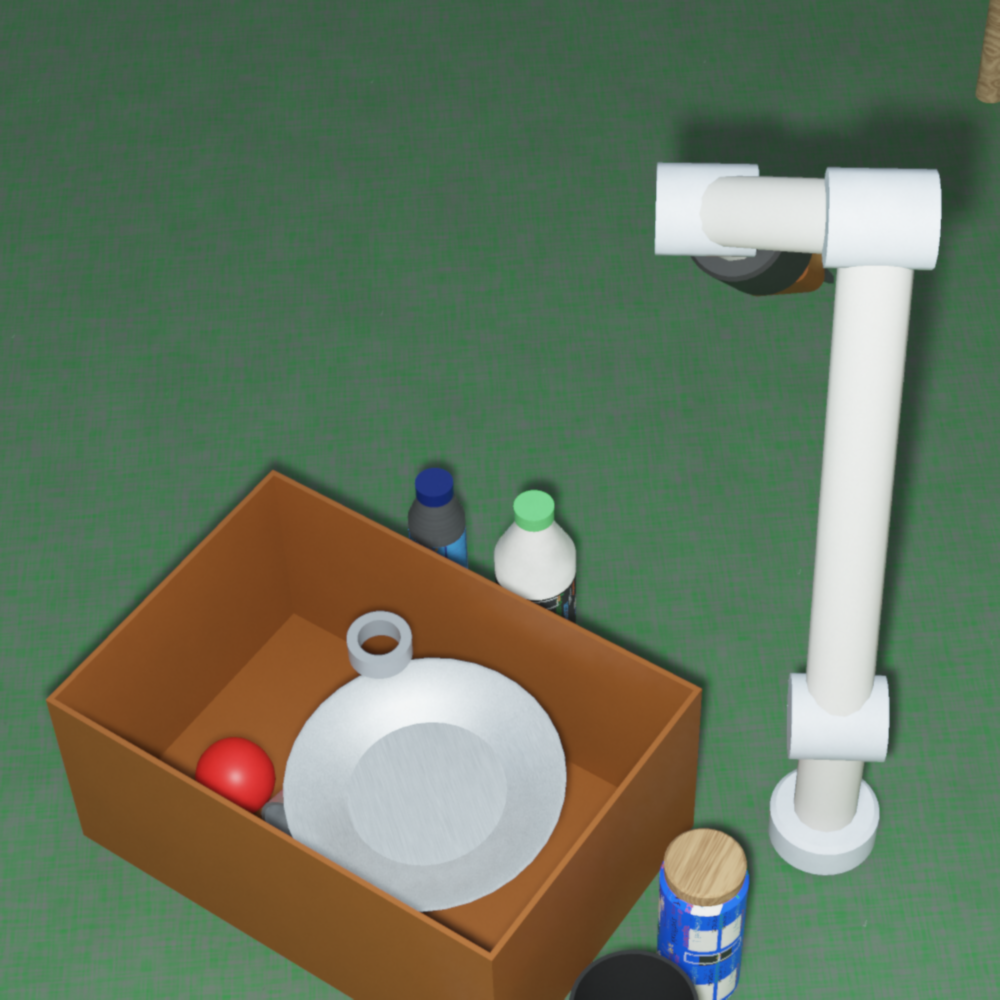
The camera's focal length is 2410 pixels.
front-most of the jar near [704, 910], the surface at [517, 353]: jar near [704, 910]
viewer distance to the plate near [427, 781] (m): 1.74
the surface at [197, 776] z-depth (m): 1.80
